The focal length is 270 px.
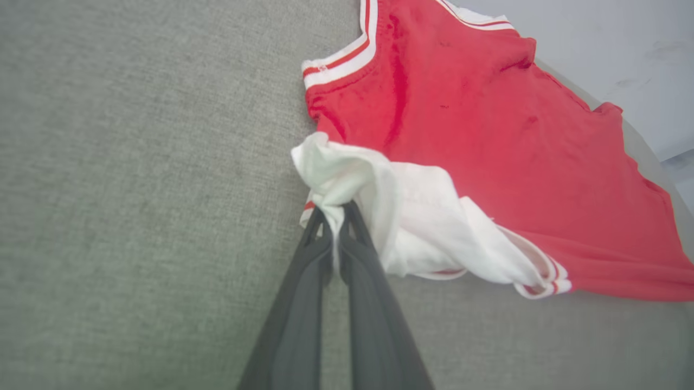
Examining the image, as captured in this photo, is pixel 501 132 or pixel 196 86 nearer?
pixel 196 86

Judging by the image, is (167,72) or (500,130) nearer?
(167,72)

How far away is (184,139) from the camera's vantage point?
126mm

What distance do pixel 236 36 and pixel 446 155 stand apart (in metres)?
0.15

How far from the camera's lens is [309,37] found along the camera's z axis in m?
0.19

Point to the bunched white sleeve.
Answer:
(428, 227)

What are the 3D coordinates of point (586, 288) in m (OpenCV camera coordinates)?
(0.186, 0.081, 0.197)

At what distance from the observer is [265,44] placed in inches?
6.66

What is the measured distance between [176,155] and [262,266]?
0.07m

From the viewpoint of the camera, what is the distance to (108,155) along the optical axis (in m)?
0.11

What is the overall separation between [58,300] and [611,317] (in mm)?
342

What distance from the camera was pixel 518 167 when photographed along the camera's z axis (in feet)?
0.69

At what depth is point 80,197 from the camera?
0.339 feet

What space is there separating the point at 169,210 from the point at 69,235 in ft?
0.12

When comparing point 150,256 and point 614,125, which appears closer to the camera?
point 150,256

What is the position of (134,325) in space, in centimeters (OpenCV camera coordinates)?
(-7.9, 5.3, 9.7)

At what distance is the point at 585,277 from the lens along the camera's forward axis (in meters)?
0.20

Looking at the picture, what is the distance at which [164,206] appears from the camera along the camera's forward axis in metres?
0.11
